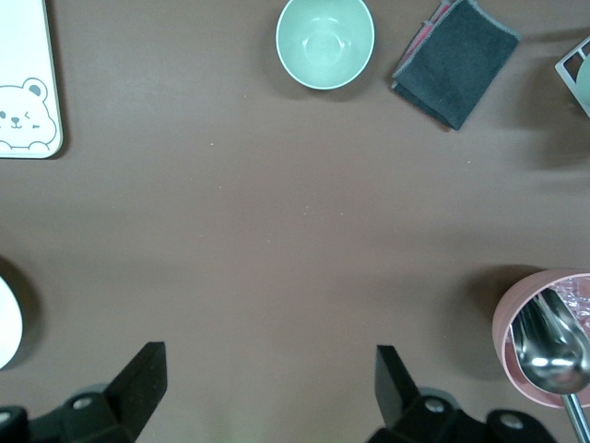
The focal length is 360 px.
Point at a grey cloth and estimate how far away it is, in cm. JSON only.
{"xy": [449, 71], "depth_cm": 47.4}
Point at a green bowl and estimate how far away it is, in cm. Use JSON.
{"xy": [324, 36], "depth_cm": 47.5}
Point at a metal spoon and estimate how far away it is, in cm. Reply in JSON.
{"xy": [551, 343], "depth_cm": 49.5}
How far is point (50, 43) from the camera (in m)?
0.496
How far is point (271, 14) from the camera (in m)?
0.479
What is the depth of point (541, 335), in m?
0.499
